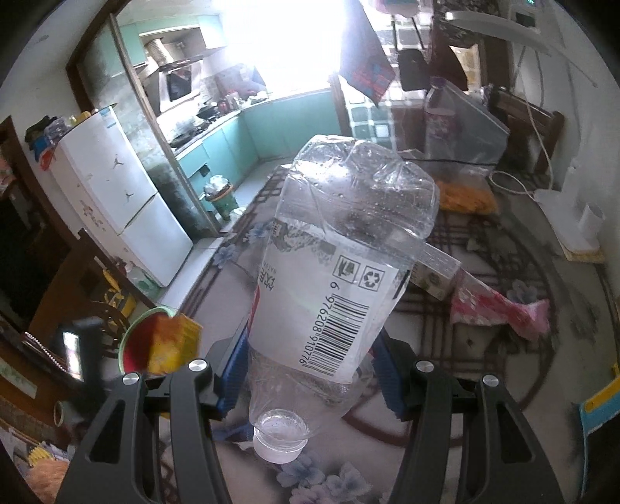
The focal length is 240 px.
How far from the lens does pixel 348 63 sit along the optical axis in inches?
27.46

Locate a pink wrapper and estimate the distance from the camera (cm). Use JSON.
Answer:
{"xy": [500, 309], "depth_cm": 22.7}

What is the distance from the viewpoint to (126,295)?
158.2 centimetres

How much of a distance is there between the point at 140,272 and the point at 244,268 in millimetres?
1639

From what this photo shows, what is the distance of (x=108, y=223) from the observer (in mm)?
1164

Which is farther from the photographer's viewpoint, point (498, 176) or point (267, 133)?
point (267, 133)

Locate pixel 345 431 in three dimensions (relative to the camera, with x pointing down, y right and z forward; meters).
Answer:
(0.198, 0.040, 0.225)

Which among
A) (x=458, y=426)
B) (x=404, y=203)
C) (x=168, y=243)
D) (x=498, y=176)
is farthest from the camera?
(x=168, y=243)

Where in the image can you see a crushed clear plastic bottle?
[341,271]

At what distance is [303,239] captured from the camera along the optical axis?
0.088 meters

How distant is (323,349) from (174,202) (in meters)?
2.108

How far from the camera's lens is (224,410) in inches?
2.72

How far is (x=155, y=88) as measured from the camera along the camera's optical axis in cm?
152.0

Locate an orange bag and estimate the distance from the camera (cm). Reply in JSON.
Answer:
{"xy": [469, 199], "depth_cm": 37.8}

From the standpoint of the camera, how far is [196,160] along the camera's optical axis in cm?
180.7

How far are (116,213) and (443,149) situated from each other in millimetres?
1778

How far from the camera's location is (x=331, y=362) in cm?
9.5

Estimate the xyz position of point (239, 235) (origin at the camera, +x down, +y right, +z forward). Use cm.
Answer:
(-5.8, -16.3, 52.7)

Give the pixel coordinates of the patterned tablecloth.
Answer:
[503,368]

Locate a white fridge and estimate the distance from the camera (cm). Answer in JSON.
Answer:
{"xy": [116, 187], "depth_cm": 115.8}

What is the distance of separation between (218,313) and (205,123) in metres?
2.387

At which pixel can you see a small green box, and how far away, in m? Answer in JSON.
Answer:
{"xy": [434, 278], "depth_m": 0.288}

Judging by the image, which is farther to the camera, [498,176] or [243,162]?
[243,162]
